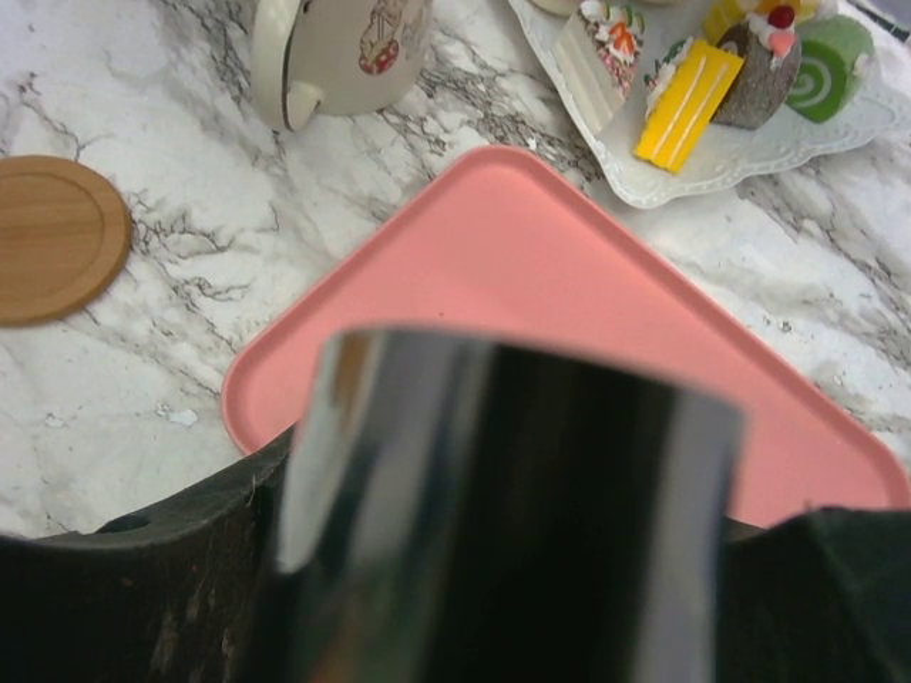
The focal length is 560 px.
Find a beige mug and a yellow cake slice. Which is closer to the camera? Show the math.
Beige mug: at (343, 57), depth ≈ 28.0 cm
Yellow cake slice: at (703, 77), depth ≈ 32.2 cm
Compare the depths: 28.0 < 32.2
Closer: beige mug
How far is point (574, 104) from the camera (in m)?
0.331
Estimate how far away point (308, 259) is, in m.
0.290
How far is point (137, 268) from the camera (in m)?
0.274
